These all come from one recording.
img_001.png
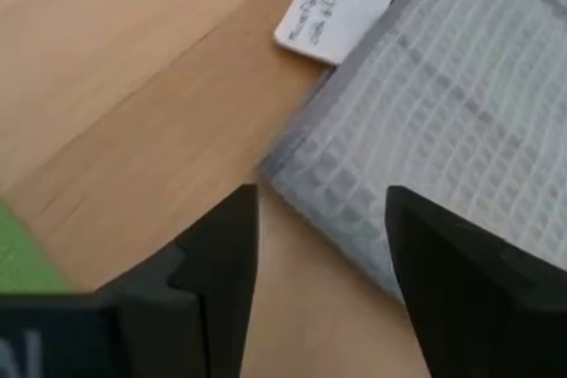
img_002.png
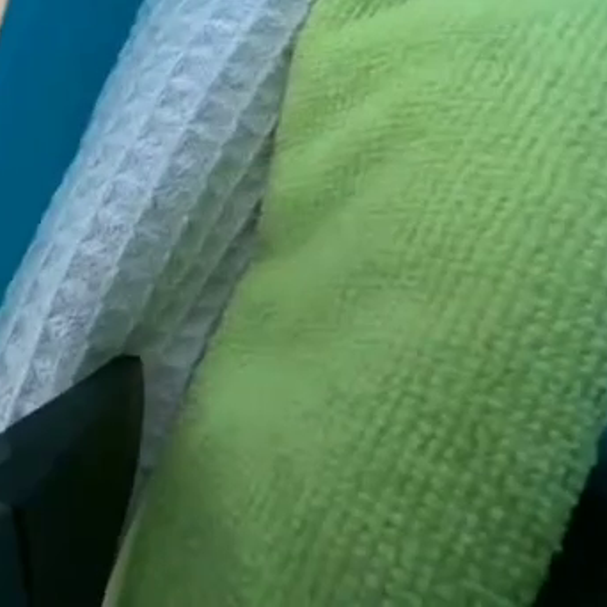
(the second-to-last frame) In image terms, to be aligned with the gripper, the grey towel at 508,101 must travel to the left.
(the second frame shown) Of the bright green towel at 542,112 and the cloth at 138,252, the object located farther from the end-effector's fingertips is the bright green towel.
